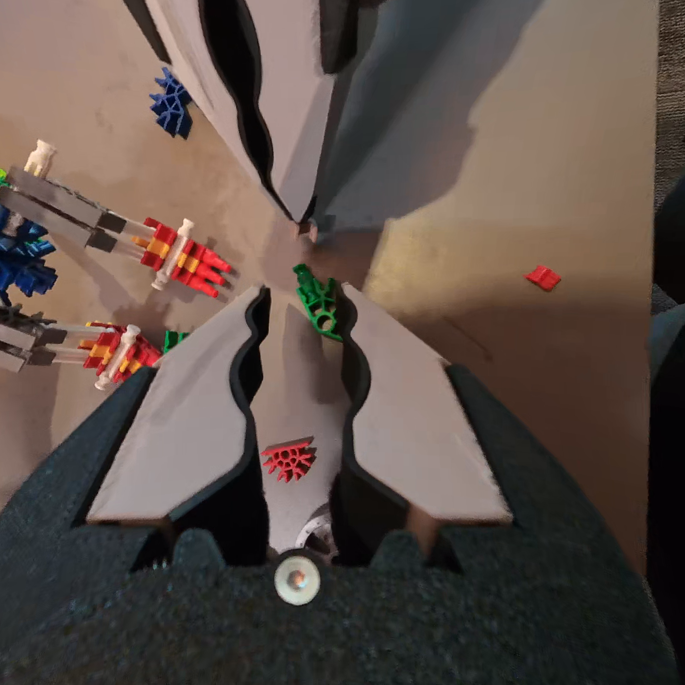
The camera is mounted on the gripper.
Give me the range from the camera to the surface at (427,462). In centimetres, please. Return JSON. -> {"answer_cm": 7.4}
Depth of the surface at (651,558) from the viewer (centimetres)? Return JSON. -> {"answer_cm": 15.2}
Camera distance of the surface at (584,78) (centimetres)? Return JSON. -> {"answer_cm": 14.8}
